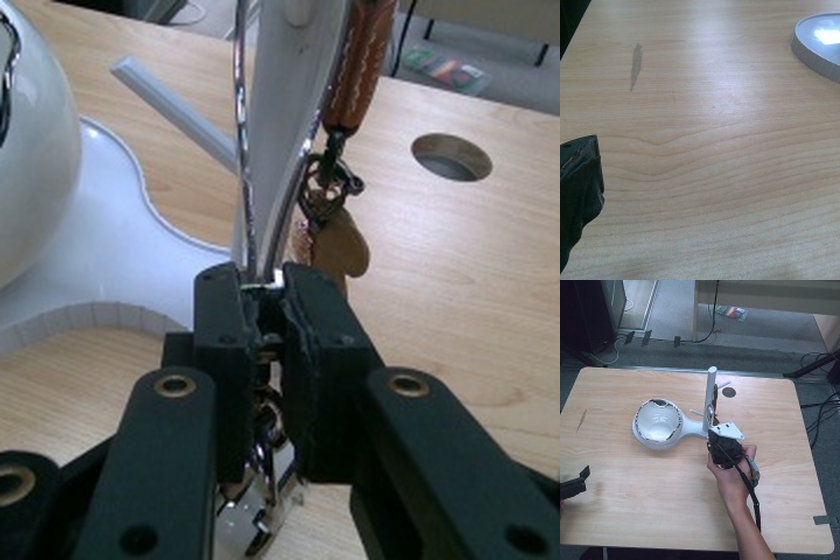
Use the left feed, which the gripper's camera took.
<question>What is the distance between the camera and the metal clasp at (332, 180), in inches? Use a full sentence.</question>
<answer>The camera sees the metal clasp at (332, 180) at a depth of 6.3 inches.</answer>
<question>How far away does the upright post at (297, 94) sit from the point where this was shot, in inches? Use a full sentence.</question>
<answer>The upright post at (297, 94) sits 4.4 inches from the camera.</answer>
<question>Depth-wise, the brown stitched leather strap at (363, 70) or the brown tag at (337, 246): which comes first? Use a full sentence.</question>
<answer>Looking at the brown stitched leather strap at (363, 70) and the brown tag at (337, 246), what sits nearer the lens is the brown stitched leather strap.</answer>
